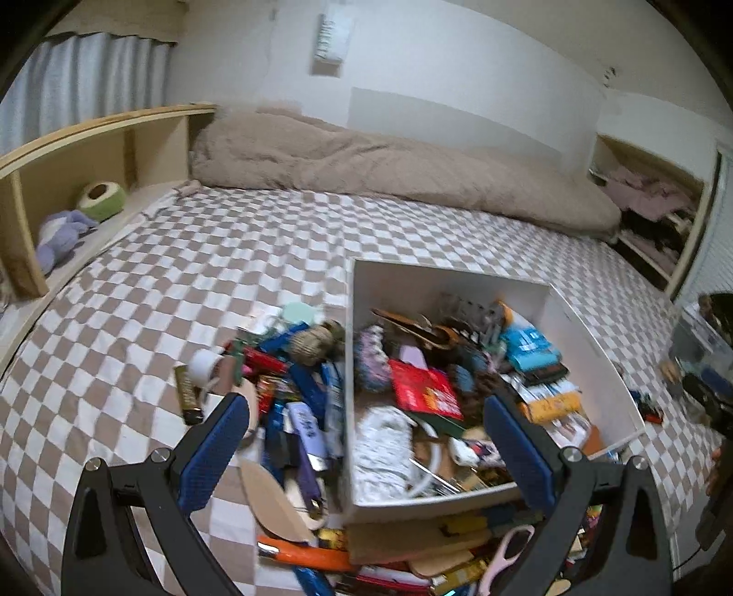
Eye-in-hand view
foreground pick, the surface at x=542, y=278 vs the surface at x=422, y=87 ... the surface at x=542, y=278
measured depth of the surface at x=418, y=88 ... 91.2 cm
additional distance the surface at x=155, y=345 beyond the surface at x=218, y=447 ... 22.1 cm
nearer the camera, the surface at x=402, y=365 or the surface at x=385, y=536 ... the surface at x=385, y=536
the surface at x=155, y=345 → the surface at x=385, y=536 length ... 34.6 cm
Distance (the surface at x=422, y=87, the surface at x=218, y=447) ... 135.6 cm
